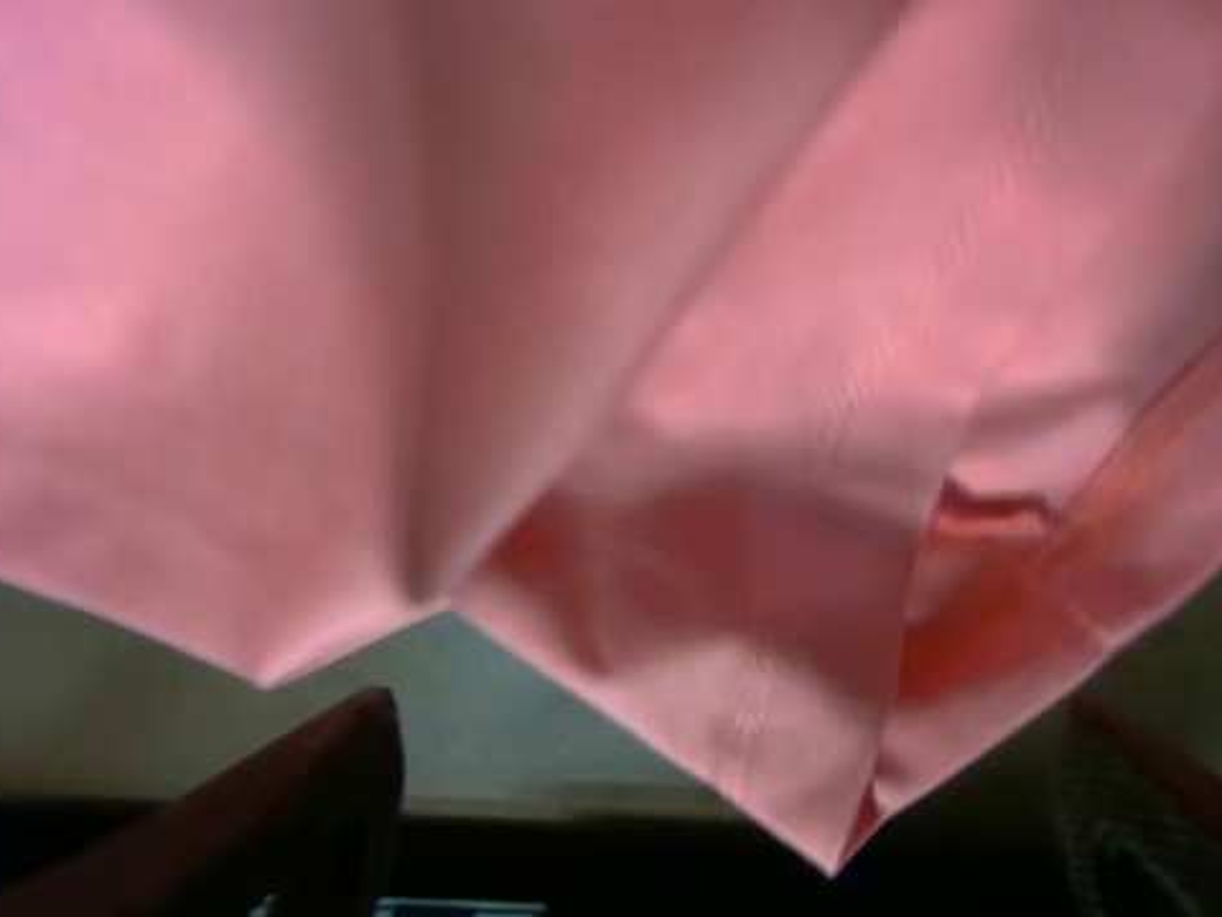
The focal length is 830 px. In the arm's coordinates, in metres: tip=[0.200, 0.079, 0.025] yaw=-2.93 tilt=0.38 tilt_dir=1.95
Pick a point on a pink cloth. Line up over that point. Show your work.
Pink cloth: pixel (777, 342)
Where the gripper would land: (718, 627)
Offset right in the picture ≈ 0.009 m
Offset up in the picture ≈ 0.028 m
Picture right, in the arm's axes = (cos(yaw), sin(yaw)) = (cos(-2.93), sin(-2.93)) = (-0.978, -0.210)
Picture up, in the arm's axes = (-sin(yaw), cos(yaw)) = (0.210, -0.978)
Move = offset right * picture right + offset up * picture up = 0.009 * (-0.978, -0.210) + 0.028 * (0.210, -0.978) = (-0.003, -0.029) m
Target = tip + move = (0.200, 0.079) + (-0.003, -0.029) = (0.197, 0.050) m
Length of the move = sqrt((-0.003)^2 + (-0.029)^2) = 0.029 m
Lined up to begin with (within 0.02 m)? 0.029 >= 0.02, so no
